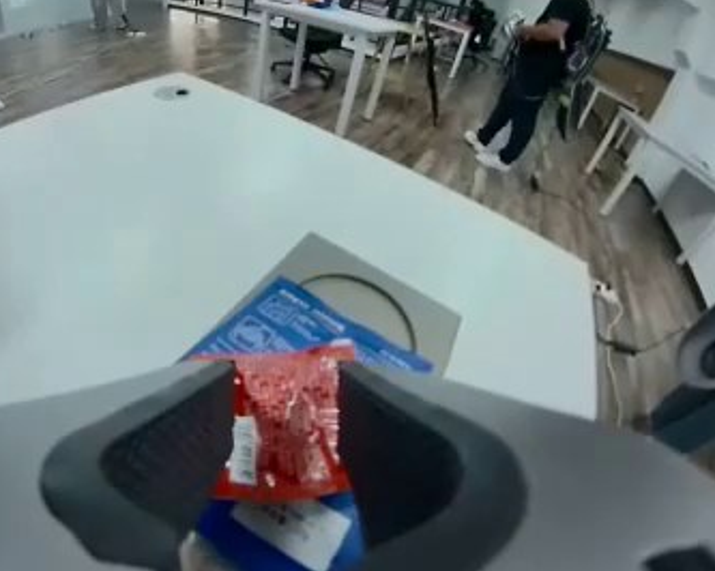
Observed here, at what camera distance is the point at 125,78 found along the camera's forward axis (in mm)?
1900

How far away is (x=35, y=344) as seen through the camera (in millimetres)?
164

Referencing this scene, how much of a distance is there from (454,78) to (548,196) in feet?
8.701

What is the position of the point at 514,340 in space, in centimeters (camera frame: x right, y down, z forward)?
(14.6, 5.4, 30.7)

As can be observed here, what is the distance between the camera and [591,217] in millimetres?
2236

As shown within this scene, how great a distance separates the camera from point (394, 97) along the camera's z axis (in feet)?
8.846

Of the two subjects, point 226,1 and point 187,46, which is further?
point 226,1

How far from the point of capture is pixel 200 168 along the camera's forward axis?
0.329m

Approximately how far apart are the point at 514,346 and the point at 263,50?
7.518 ft

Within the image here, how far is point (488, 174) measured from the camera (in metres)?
2.180

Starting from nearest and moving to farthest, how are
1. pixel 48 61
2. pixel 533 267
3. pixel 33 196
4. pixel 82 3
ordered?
pixel 33 196 < pixel 533 267 < pixel 48 61 < pixel 82 3

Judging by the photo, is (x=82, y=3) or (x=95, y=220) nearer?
(x=95, y=220)

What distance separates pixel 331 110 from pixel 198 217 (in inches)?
88.50

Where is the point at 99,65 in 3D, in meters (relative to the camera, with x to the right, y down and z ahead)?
(-2.380, -1.978, 1.953)

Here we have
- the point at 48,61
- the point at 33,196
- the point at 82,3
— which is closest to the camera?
the point at 33,196

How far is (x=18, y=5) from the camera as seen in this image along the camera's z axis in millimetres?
1774

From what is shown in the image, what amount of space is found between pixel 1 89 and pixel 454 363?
359.1cm

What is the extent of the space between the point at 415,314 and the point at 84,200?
32.3 cm

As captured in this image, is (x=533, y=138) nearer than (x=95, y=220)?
No

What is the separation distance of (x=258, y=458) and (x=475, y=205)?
410 millimetres

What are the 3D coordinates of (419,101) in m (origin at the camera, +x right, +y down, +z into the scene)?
(0.661, -1.714, 2.811)

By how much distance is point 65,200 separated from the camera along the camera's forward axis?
0.238 metres

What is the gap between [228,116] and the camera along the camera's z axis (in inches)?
16.48
